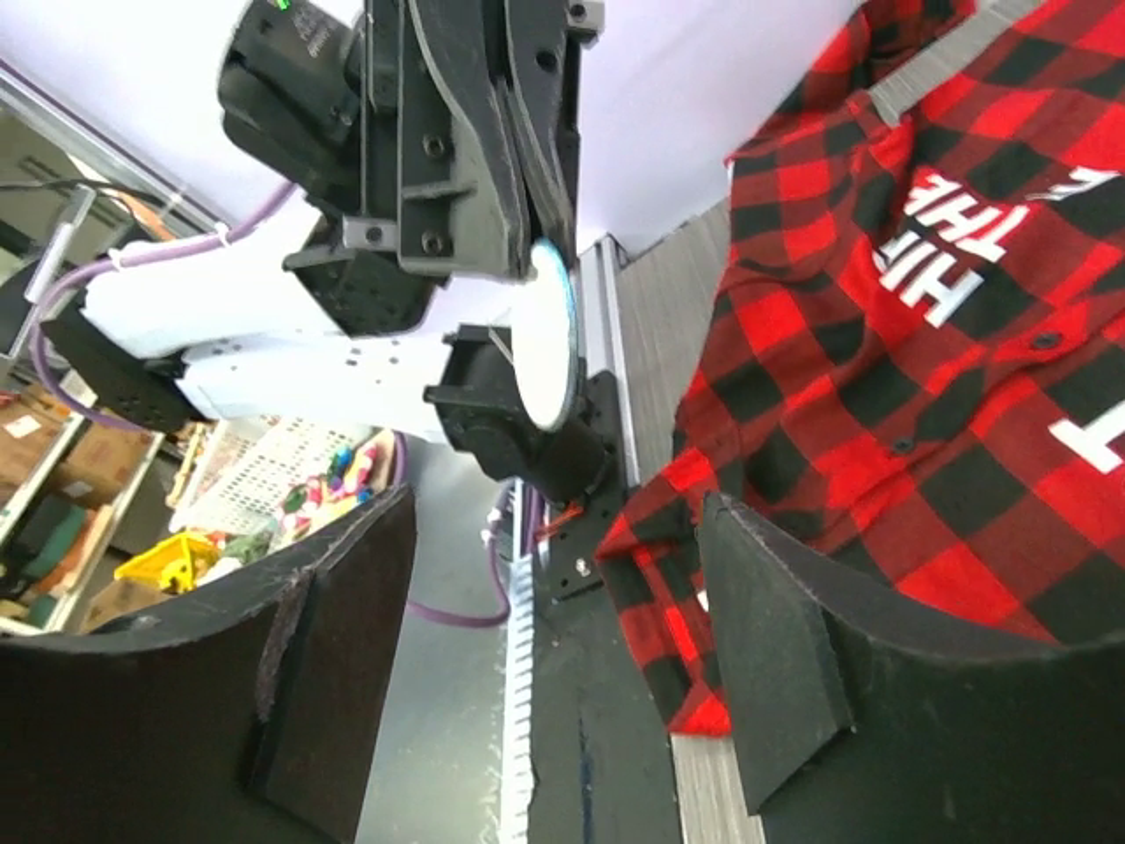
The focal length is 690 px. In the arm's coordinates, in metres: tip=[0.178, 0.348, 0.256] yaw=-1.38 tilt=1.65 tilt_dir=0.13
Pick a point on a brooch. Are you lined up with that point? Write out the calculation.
Brooch: at (545, 343)
Spot straight below the gripper: (928, 789)
Gap right in the image ≈ 0.013 m, after correcting for the viewing angle (in raw pixels, the point is left of the landing spot)
Gap up in the image ≈ 0.028 m
Image right, in the arm's axes = (cos(yaw), sin(yaw)) = (cos(-1.38), sin(-1.38)) = (0.190, -0.982)
Image up, in the arm's axes = (-sin(yaw), cos(yaw)) = (0.982, 0.190)
Move = gap right × image right + gap up × image up = 0.013 × (0.190, -0.982) + 0.028 × (0.982, 0.190) = (0.030, -0.007) m
Target = tip + move = (0.178, 0.348) + (0.030, -0.007) = (0.208, 0.341) m
Distance to move = √(0.030² + (-0.007)²) = 0.031 m
Lined up (within 0.02 m)? 0.031 ≥ 0.02, so no
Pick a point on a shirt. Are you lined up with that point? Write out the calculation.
Shirt: at (914, 317)
Spot straight below the gripper: (928, 789)
Gap right in the image ≈ 0.083 m, after correcting for the viewing angle (in raw pixels, the point is left of the landing spot)
Gap up in the image ≈ 0.236 m
Image right, in the arm's axes = (cos(yaw), sin(yaw)) = (cos(-1.38), sin(-1.38)) = (0.190, -0.982)
Image up, in the arm's axes = (-sin(yaw), cos(yaw)) = (0.982, 0.190)
Move = gap right × image right + gap up × image up = 0.083 × (0.190, -0.982) + 0.236 × (0.982, 0.190) = (0.248, -0.037) m
Target = tip + move = (0.178, 0.348) + (0.248, -0.037) = (0.426, 0.311) m
Distance to move = √(0.248² + (-0.037)²) = 0.251 m
Lined up (within 0.02 m)? 0.251 ≥ 0.02, so no
